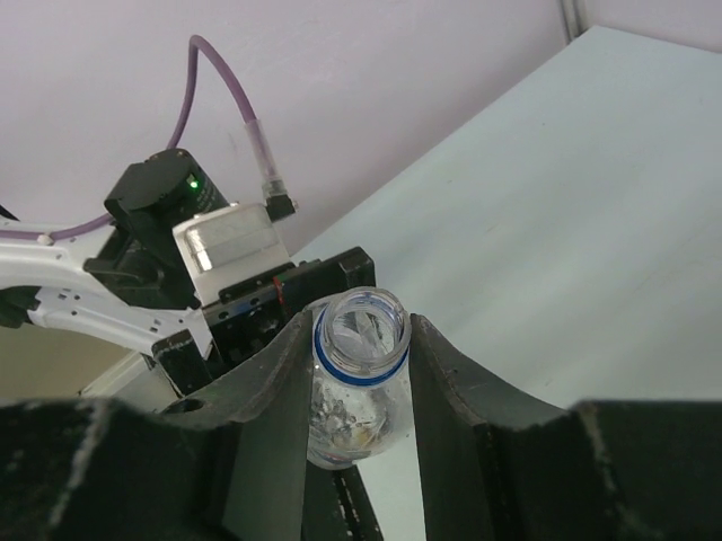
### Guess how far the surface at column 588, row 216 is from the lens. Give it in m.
roughly 0.555 m

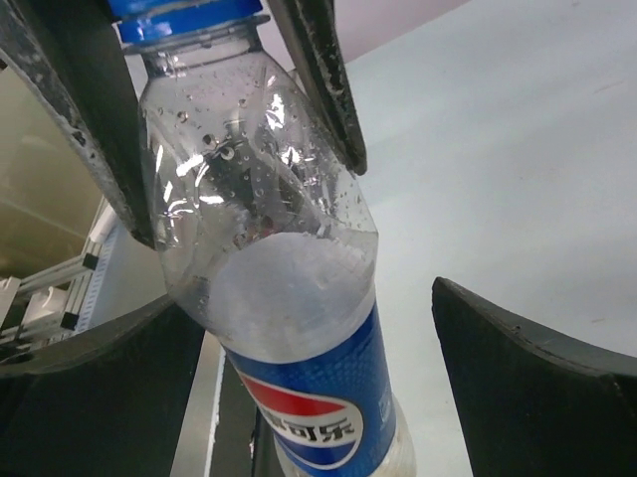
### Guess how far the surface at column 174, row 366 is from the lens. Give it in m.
roughly 0.113 m

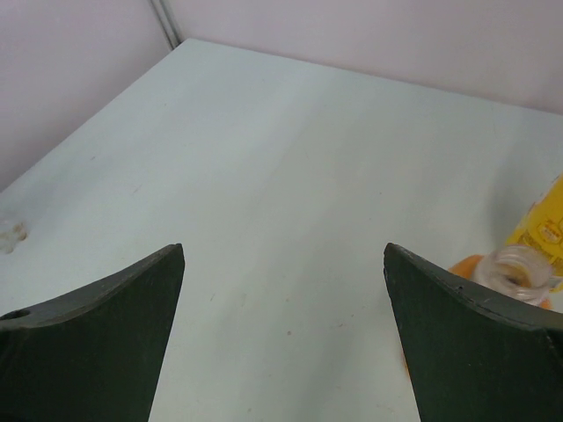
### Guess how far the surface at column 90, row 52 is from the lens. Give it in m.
roughly 0.699 m

